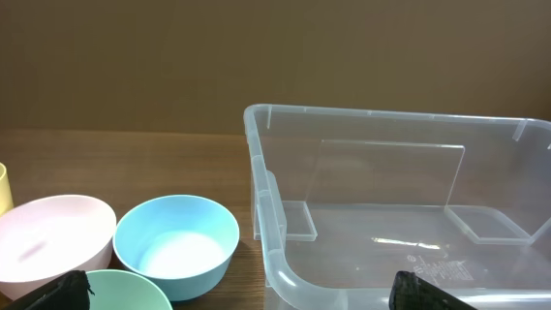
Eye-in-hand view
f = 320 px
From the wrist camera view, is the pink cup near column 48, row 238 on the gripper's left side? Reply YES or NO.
YES
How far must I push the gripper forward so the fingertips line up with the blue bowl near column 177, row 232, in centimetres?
22.4 cm
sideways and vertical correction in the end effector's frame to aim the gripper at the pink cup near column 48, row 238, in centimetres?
20.7 cm left / 13.6 cm down
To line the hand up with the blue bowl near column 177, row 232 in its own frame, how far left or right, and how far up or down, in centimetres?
7.3 cm left / 14.5 cm down
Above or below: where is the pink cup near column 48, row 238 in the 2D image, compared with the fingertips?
above
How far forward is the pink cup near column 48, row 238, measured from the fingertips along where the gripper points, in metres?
0.199 m
